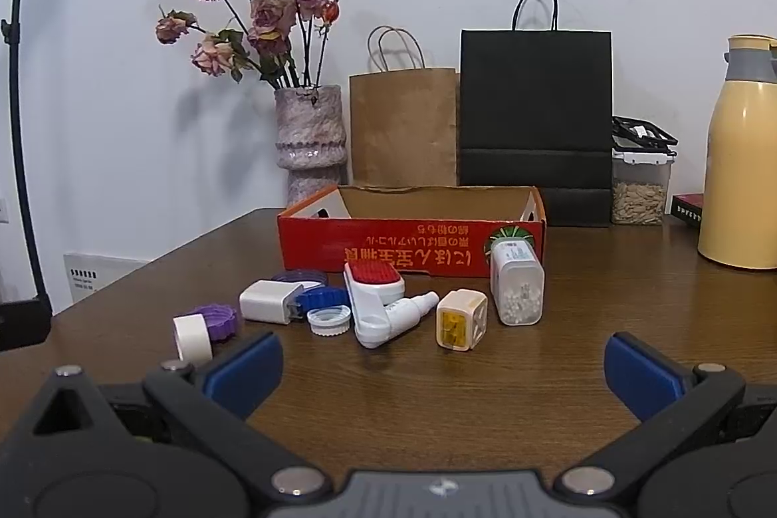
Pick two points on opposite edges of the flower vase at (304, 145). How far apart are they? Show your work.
True size: about 12.5 cm
Opposite edges: (276, 147), (345, 143)
Apparent size = sqrt((345 - 276)^2 + (147 - 143)^2) = 69 px
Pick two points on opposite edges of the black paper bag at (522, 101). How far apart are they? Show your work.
True size: about 24.9 cm
Opposite edges: (459, 101), (612, 102)
Apparent size = sqrt((612 - 459)^2 + (102 - 101)^2) = 153 px
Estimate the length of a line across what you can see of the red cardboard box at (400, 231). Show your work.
True size: about 32.1 cm
Opposite edges: (279, 231), (544, 232)
Apparent size = sqrt((544 - 279)^2 + (232 - 231)^2) = 265 px
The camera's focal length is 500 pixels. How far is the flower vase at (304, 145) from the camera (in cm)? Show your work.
Distance = focal length * true size / apparent size = 500 * 12.5 / 69 = 90.6 cm
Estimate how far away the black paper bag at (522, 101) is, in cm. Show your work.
Distance = focal length * true size / apparent size = 500 * 24.9 / 153 = 81.4 cm
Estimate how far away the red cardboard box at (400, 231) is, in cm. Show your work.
Distance = focal length * true size / apparent size = 500 * 32.1 / 265 = 60.6 cm
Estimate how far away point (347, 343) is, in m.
0.42
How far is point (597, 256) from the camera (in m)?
0.64
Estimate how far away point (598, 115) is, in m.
0.76
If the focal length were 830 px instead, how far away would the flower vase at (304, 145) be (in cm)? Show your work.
Distance = focal length * true size / apparent size = 830 * 12.5 / 69 = 150.4 cm
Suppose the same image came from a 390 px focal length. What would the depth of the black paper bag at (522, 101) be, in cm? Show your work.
Distance = focal length * true size / apparent size = 390 * 24.9 / 153 = 63.5 cm
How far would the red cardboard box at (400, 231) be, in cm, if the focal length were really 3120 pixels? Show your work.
Distance = focal length * true size / apparent size = 3120 * 32.1 / 265 = 377.9 cm
